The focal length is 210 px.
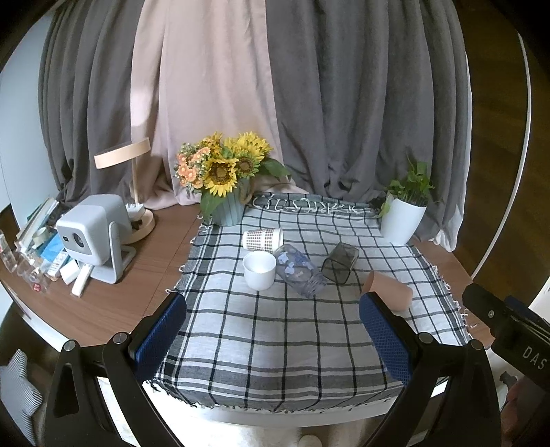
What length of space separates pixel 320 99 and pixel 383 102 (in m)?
0.194

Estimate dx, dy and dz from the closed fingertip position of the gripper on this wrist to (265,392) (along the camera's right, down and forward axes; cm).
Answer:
(-1.0, 21.5, 13.3)

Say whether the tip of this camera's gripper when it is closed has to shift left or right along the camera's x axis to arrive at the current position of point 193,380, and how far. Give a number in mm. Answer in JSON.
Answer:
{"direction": "left", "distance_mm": 128}

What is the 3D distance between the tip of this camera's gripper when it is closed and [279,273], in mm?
317

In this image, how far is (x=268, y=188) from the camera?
74.4 cm

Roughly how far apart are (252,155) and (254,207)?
0.253 meters

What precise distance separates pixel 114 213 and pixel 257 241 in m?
0.359

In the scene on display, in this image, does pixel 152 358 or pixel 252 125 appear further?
pixel 252 125

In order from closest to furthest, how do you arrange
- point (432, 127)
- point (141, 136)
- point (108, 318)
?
point (108, 318) → point (432, 127) → point (141, 136)

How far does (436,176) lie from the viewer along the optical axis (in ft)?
1.741

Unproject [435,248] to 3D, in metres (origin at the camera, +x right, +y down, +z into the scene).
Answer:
(0.599, 0.056, 0.608)

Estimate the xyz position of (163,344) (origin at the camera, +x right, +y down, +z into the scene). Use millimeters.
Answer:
(-49, 50, 76)

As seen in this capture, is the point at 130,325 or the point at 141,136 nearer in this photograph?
the point at 130,325

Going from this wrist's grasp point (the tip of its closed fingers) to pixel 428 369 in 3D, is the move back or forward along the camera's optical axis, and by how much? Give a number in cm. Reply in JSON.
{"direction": "back", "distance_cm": 8.4}

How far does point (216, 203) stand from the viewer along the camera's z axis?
1.609 feet

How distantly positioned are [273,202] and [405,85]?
24.49 inches

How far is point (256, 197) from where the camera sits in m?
0.730

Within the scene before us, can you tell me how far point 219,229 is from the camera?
2.041ft

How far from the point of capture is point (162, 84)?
18.84 inches

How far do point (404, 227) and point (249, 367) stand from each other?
56.7cm

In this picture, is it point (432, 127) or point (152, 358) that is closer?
point (152, 358)

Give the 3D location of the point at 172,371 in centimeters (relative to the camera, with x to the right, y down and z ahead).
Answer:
(-16.9, 23.3, 27.0)

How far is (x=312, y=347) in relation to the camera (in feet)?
1.103

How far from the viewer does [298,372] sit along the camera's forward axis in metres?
0.294

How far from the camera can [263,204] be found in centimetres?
73.6

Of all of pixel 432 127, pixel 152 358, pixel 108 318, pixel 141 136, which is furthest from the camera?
pixel 141 136

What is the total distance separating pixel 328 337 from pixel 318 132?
54.9 cm
